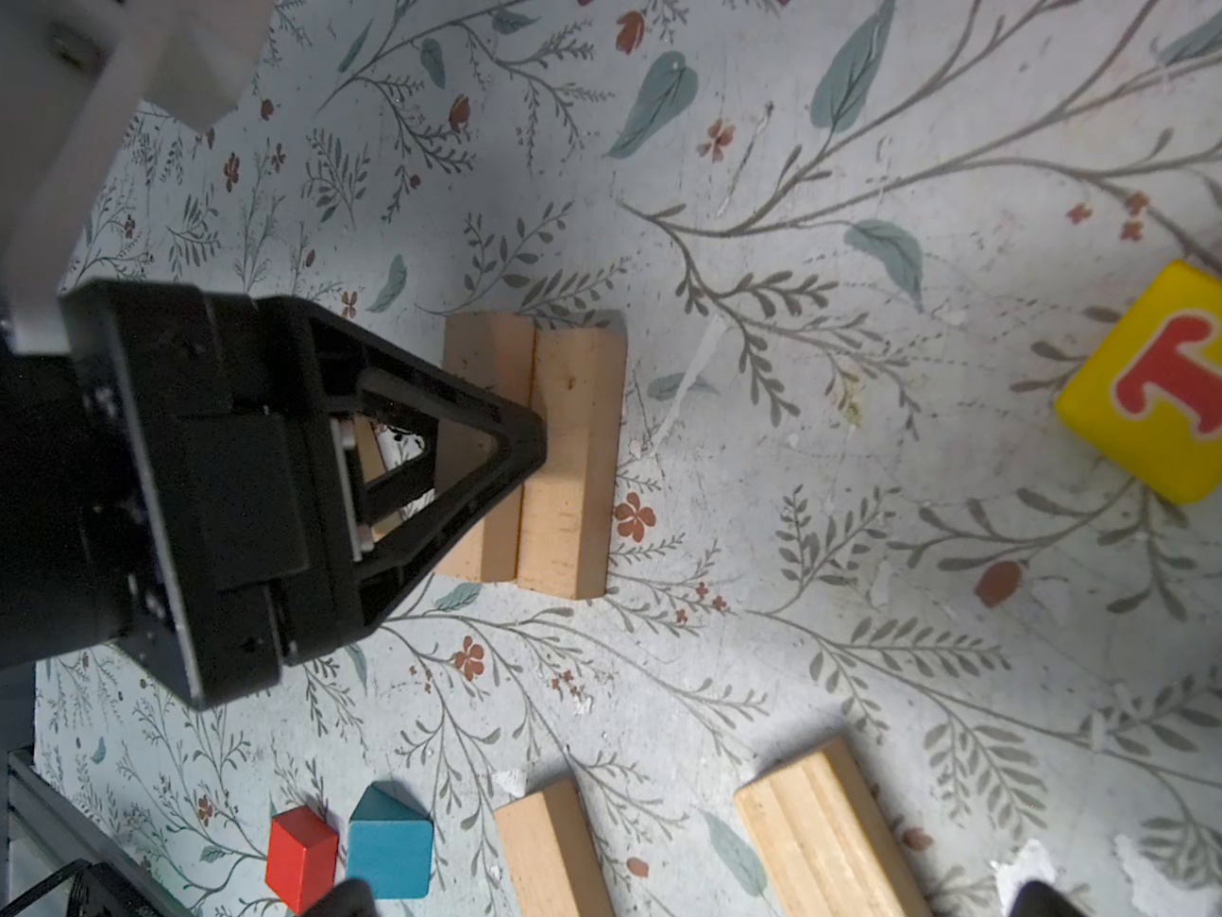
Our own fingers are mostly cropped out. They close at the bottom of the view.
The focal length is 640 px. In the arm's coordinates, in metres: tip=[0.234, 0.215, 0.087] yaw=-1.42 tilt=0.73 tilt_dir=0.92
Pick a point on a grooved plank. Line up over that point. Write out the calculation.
Grooved plank: at (850, 903)
Going straight down, the gripper lands at: (832, 790)
Gap right in the picture ≈ 0.003 m
Gap up in the picture ≈ -0.024 m
Picture right, in the arm's axes = (cos(yaw), sin(yaw)) = (cos(-1.42), sin(-1.42)) = (0.150, -0.989)
Picture up, in the arm's axes = (-sin(yaw), cos(yaw)) = (0.989, 0.150)
Move = gap right * picture right + gap up * picture up = 0.003 * (0.150, -0.989) + (-0.024) * (0.989, 0.150) = (-0.023, -0.007) m
Target = tip + move = (0.234, 0.215) + (-0.023, -0.007) = (0.211, 0.208) m
Length of the move = sqrt((-0.023)^2 + (-0.007)^2) = 0.024 m
Lined up already (within 0.02 m)? 0.024 >= 0.02, so no
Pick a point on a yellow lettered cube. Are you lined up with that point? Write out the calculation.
Yellow lettered cube: at (1195, 383)
Going straight down, the gripper lands at: (832, 790)
Gap right in the picture ≈ 0.067 m
Gap up in the picture ≈ 0.078 m
Picture right, in the arm's axes = (cos(yaw), sin(yaw)) = (cos(-1.42), sin(-1.42)) = (0.150, -0.989)
Picture up, in the arm's axes = (-sin(yaw), cos(yaw)) = (0.989, 0.150)
Move = gap right * picture right + gap up * picture up = 0.067 * (0.150, -0.989) + 0.078 * (0.989, 0.150) = (0.087, -0.055) m
Target = tip + move = (0.234, 0.215) + (0.087, -0.055) = (0.321, 0.160) m
Length of the move = sqrt(0.087^2 + (-0.055)^2) = 0.103 m
Lined up (within 0.02 m)? 0.103 >= 0.02, so no
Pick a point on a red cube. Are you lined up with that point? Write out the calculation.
Red cube: at (299, 857)
Going straight down, the gripper lands at: (832, 790)
Gap right in the picture ≈ -0.233 m
Gap up in the picture ≈ -0.064 m
Picture right, in the arm's axes = (cos(yaw), sin(yaw)) = (cos(-1.42), sin(-1.42)) = (0.150, -0.989)
Picture up, in the arm's axes = (-sin(yaw), cos(yaw)) = (0.989, 0.150)
Move = gap right * picture right + gap up * picture up = -0.233 * (0.150, -0.989) + (-0.064) * (0.989, 0.150) = (-0.098, 0.221) m
Target = tip + move = (0.234, 0.215) + (-0.098, 0.221) = (0.136, 0.436) m
Length of the move = sqrt((-0.098)^2 + 0.221^2) = 0.242 m
Lined up (within 0.02 m)? 0.242 >= 0.02, so no
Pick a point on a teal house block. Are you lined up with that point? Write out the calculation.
Teal house block: at (392, 848)
Going straight down, the gripper lands at: (832, 790)
Gap right in the picture ≈ -0.177 m
Gap up in the picture ≈ -0.050 m
Picture right, in the arm's axes = (cos(yaw), sin(yaw)) = (cos(-1.42), sin(-1.42)) = (0.150, -0.989)
Picture up, in the arm's axes = (-sin(yaw), cos(yaw)) = (0.989, 0.150)
Move = gap right * picture right + gap up * picture up = -0.177 * (0.150, -0.989) + (-0.050) * (0.989, 0.150) = (-0.076, 0.168) m
Target = tip + move = (0.234, 0.215) + (-0.076, 0.168) = (0.158, 0.383) m
Length of the move = sqrt((-0.076)^2 + 0.168^2) = 0.184 m
Lined up (within 0.02 m)? 0.184 >= 0.02, so no
